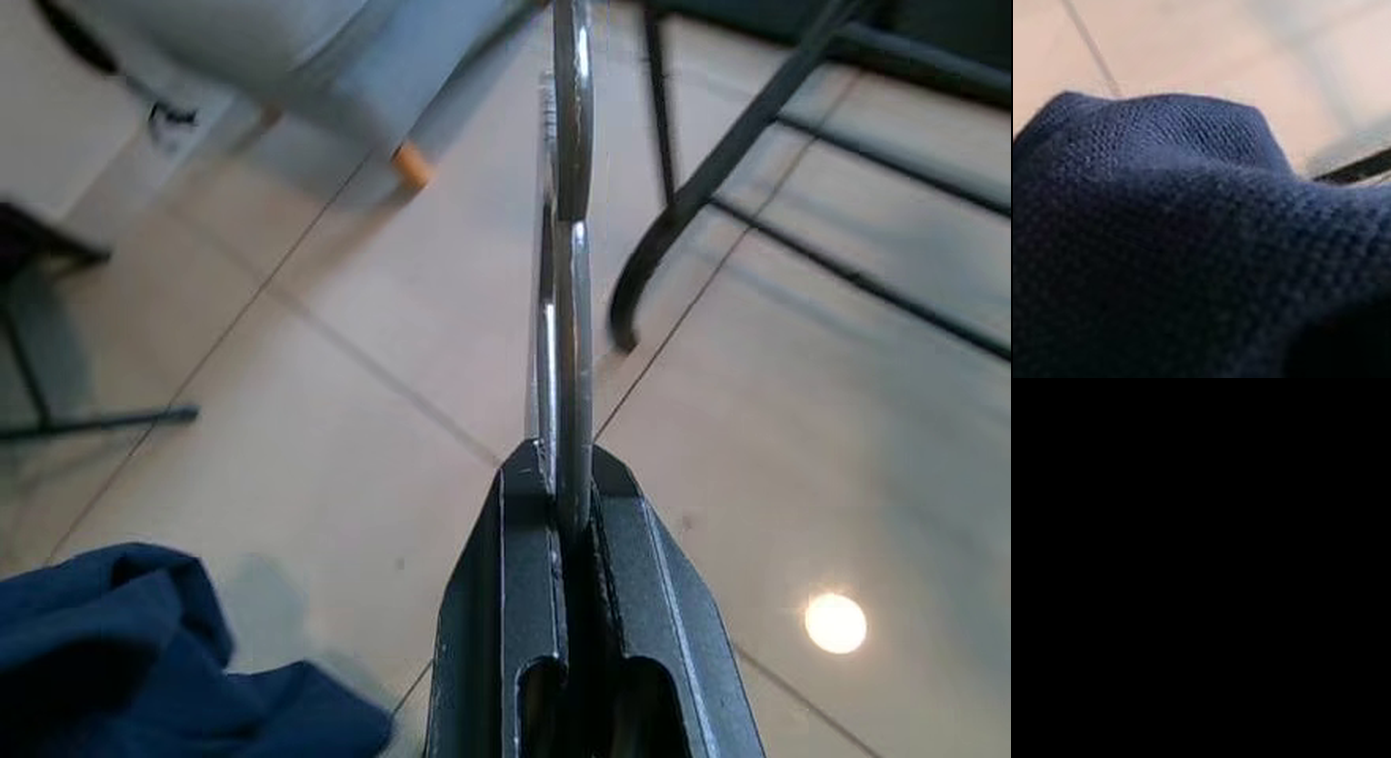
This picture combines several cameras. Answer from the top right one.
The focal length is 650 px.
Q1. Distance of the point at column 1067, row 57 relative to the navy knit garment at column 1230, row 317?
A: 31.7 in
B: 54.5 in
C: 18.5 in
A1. A

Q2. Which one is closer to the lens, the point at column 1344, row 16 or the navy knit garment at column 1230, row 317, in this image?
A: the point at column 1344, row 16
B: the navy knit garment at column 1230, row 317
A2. B

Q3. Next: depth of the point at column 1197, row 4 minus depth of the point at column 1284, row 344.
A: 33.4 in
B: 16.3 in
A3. A

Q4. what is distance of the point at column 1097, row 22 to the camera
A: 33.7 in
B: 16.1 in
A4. A

